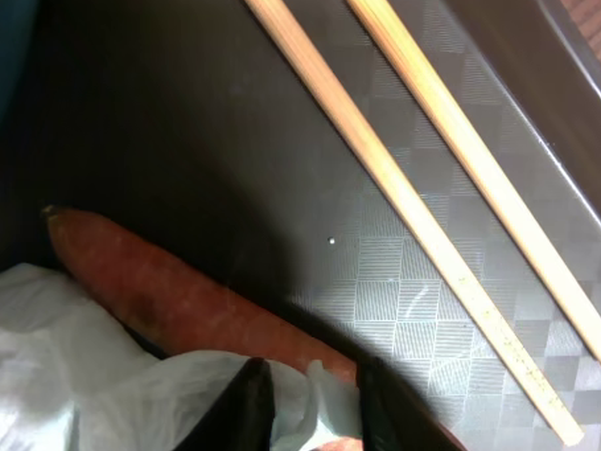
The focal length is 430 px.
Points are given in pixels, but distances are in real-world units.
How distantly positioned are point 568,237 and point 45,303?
139 millimetres

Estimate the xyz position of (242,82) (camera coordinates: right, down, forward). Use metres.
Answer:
(-0.014, -0.036, 0.108)

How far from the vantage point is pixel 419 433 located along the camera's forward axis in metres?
0.061

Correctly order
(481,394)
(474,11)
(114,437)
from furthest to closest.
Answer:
1. (481,394)
2. (474,11)
3. (114,437)

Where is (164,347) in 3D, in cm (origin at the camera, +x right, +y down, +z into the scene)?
(-3.1, 2.8, 10.0)

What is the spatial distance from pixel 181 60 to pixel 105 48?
0.018m

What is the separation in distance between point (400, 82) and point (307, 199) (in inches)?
1.52

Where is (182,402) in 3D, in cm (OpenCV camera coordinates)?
(-2.3, 3.4, 8.3)

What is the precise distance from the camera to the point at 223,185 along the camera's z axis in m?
0.113

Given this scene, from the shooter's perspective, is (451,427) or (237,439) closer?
(237,439)

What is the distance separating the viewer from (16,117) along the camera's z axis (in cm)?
10.7

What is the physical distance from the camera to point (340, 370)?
0.347 ft

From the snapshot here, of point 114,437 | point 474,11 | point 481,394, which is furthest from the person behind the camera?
point 481,394

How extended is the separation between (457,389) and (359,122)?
0.285 feet

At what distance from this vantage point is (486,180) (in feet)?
0.376

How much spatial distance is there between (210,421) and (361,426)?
3.9 cm

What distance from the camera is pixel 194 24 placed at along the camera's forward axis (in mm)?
105

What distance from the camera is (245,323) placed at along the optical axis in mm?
102

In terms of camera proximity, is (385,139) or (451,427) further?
(451,427)

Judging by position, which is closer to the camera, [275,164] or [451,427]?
[275,164]

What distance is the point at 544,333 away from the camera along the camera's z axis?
12.9cm

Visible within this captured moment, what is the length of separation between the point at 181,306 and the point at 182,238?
0.023 metres

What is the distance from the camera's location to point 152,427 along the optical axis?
0.082m
